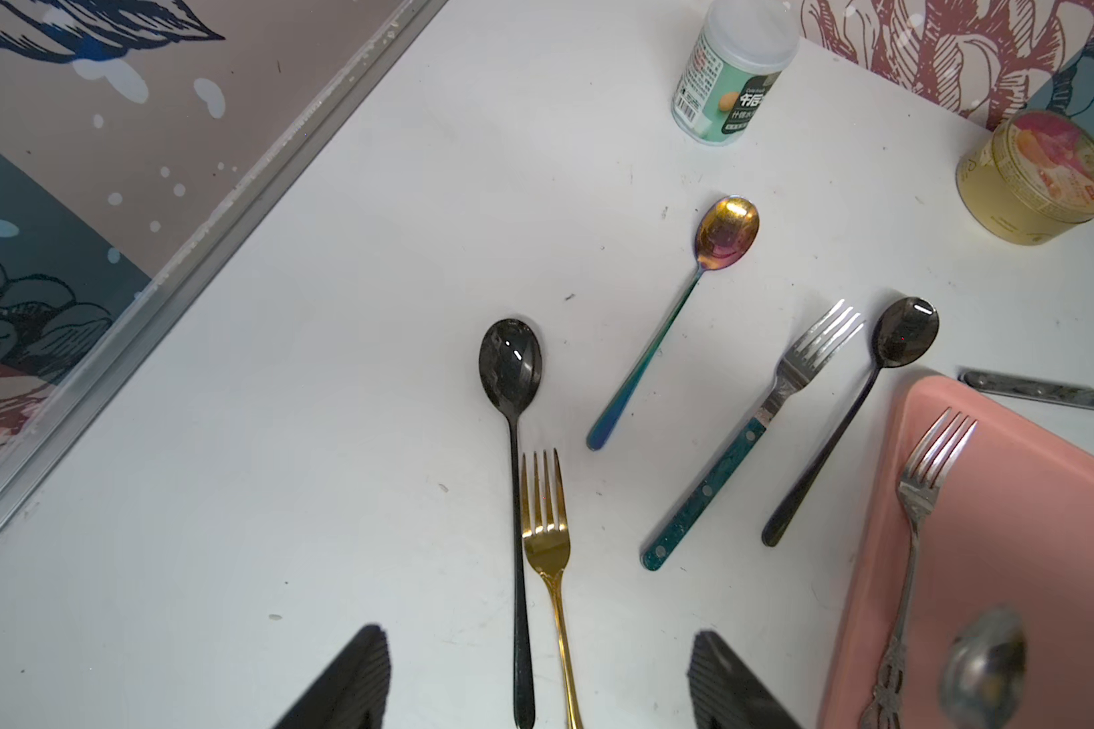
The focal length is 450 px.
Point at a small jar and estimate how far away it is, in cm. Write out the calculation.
Pixel: (729, 76)
Edges: (691, 50), (773, 84)
Span in the image = √((773 − 691)² + (84 − 50)²) = 89 px
Real span ≈ 6.3 cm
Depth = focal length × real span ÷ span in the image = 450 × 6.3 ÷ 89 = 31.9 cm
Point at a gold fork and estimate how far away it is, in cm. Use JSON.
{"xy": [544, 543], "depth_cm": 25.9}
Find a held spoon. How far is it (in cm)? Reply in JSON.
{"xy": [981, 667], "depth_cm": 18.0}
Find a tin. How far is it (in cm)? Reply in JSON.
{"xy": [1038, 181], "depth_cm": 35.2}
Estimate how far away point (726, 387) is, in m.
0.307
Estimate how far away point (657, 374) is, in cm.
30.4
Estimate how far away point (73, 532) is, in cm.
23.4
